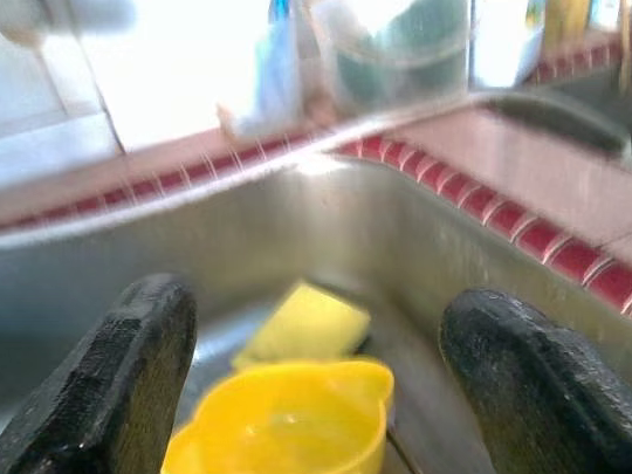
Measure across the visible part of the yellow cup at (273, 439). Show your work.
Actual size ≈ 10.6 cm
Edge pixels: (185, 427), (383, 455)
Size in pixels = √((383 - 185)² + (455 - 427)²) = 200 px
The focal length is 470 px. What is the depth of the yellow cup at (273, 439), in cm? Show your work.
Depth = focal length × actual size / size in pixels = 470 × 10.6 / 200 = 24.9 cm
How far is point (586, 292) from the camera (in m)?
0.199
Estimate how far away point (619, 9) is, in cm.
42.3
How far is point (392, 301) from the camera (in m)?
0.364
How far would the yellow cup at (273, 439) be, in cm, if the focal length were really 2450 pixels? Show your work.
Depth = focal length × actual size / size in pixels = 2450 × 10.6 / 200 = 129.8 cm
